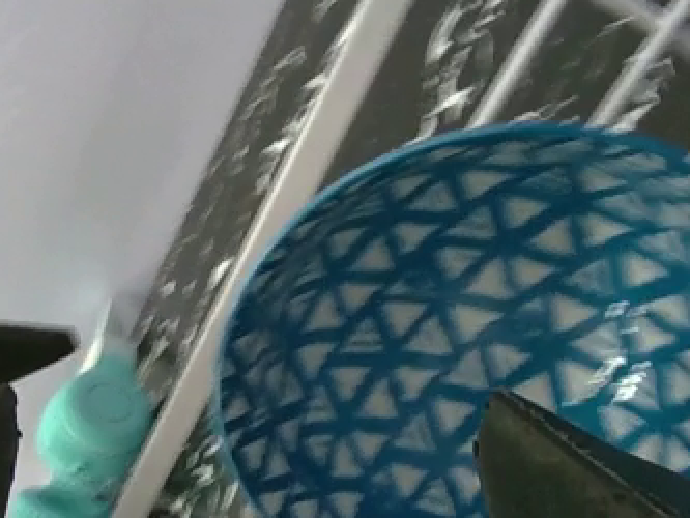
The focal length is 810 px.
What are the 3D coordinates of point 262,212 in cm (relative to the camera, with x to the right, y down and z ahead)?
(-5.2, -2.9, 50.7)

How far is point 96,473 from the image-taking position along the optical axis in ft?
1.733

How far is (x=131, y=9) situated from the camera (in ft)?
1.841

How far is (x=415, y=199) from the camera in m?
0.185

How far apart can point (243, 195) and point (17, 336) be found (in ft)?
0.826

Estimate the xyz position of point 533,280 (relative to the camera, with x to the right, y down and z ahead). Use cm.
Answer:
(4.3, 0.5, 19.5)

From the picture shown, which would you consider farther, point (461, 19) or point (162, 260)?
point (162, 260)

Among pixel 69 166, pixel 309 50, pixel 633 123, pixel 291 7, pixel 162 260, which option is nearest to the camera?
pixel 633 123

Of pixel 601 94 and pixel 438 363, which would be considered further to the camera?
pixel 601 94

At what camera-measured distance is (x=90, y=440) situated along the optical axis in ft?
1.721

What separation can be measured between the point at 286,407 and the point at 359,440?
0.069 ft

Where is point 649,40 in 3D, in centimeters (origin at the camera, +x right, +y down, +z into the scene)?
(9.6, -6.9, 27.3)

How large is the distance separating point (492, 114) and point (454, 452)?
169 mm

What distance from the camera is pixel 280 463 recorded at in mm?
194

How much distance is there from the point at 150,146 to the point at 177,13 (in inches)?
4.12

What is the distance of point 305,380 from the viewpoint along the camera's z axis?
0.655 ft

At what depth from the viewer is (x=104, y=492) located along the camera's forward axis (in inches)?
21.32

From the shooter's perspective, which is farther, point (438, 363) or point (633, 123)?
point (633, 123)

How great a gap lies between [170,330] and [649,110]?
0.414 meters

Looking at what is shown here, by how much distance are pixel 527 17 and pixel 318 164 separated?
0.159 metres

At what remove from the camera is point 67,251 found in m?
0.656

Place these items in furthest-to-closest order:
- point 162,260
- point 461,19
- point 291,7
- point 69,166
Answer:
point 162,260 → point 69,166 → point 291,7 → point 461,19

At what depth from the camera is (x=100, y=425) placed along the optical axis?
529mm
